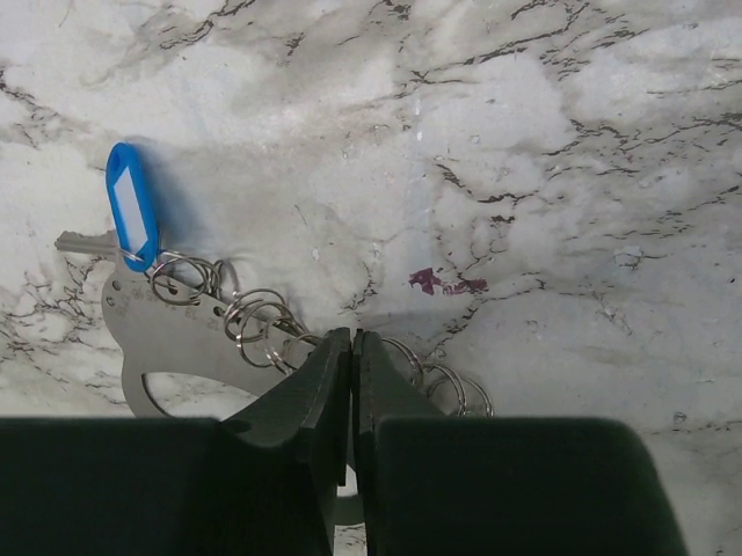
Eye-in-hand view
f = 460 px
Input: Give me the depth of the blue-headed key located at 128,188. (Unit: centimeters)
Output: Somewhere near 16cm.
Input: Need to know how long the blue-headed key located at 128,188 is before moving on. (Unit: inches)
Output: About 2in, I think.
